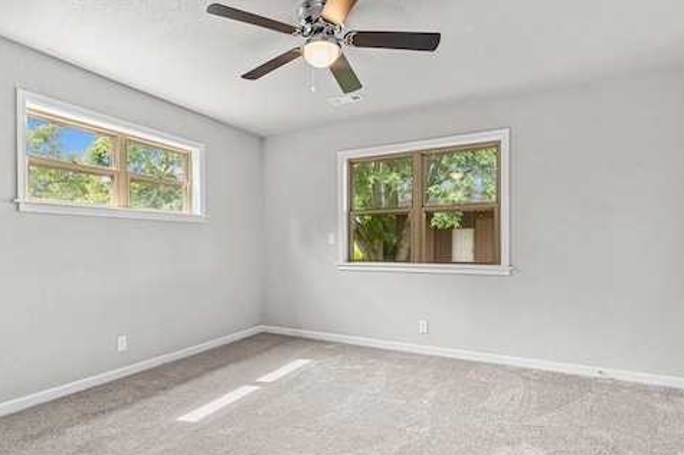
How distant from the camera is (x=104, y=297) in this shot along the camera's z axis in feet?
10.9

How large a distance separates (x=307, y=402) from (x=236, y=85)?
106 inches

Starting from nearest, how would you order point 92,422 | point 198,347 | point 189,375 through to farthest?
point 92,422 → point 189,375 → point 198,347

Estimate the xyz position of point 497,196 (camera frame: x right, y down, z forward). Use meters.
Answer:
(1.50, -0.29, 4.32)

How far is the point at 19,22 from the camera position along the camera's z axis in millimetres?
2525

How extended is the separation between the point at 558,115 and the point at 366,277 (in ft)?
7.82

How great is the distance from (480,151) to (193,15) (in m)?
3.01

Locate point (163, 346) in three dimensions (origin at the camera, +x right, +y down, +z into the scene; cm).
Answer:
(-173, 115, 387)

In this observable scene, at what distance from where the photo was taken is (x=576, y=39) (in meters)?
3.10

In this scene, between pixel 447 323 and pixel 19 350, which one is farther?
pixel 447 323

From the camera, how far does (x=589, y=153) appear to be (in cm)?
389

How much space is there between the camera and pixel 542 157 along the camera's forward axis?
4.07 m

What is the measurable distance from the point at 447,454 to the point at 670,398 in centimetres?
208

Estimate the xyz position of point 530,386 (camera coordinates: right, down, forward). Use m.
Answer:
(1.49, 1.28, 3.48)

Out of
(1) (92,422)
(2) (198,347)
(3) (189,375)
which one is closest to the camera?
(1) (92,422)

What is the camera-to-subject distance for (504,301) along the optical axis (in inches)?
164

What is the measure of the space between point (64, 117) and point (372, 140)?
9.85 feet

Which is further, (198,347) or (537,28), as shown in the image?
(198,347)

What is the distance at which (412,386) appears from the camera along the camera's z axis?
3.42 m

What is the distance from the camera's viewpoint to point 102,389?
3127 mm

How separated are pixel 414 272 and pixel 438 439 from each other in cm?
220

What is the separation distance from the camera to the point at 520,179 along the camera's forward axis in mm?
4150

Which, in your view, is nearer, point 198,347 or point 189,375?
point 189,375
